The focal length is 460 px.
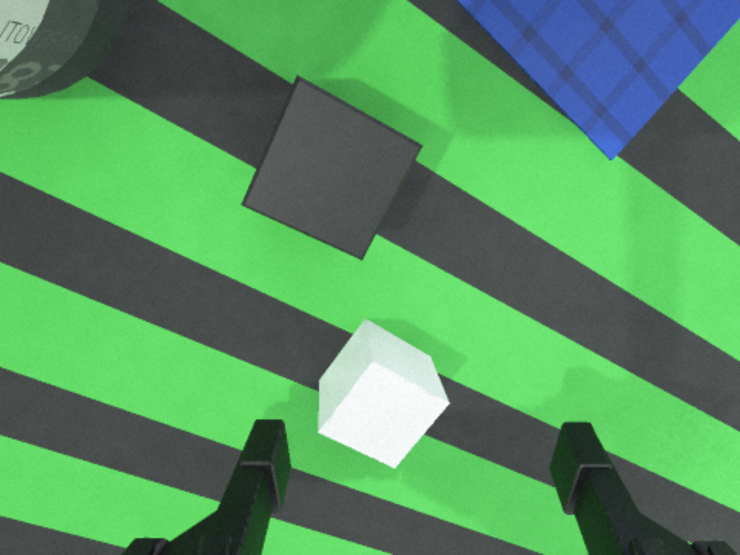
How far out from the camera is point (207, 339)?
0.144 m

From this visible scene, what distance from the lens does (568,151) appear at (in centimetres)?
13.2

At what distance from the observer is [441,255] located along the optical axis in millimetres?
140

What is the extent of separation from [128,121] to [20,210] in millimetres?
38

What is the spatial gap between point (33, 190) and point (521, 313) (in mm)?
144

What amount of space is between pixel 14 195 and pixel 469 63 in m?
0.123

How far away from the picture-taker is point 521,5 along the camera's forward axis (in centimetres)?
11.6

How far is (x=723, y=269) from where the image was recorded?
0.495 ft

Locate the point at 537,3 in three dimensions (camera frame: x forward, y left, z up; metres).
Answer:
(0.116, -0.043, 0.070)

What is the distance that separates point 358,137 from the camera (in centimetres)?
9.8

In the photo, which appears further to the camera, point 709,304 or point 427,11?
point 709,304

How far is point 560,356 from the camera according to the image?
15.8cm

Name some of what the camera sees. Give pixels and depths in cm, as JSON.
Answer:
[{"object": "block", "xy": [380, 395], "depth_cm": 12.5}]

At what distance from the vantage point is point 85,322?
138 millimetres

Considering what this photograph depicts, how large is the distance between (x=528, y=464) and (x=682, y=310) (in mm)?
80

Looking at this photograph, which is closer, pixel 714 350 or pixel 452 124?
pixel 452 124

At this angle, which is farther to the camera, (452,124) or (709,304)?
(709,304)

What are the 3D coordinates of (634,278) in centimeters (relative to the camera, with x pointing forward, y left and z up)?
(14.9, -8.9, 0.0)
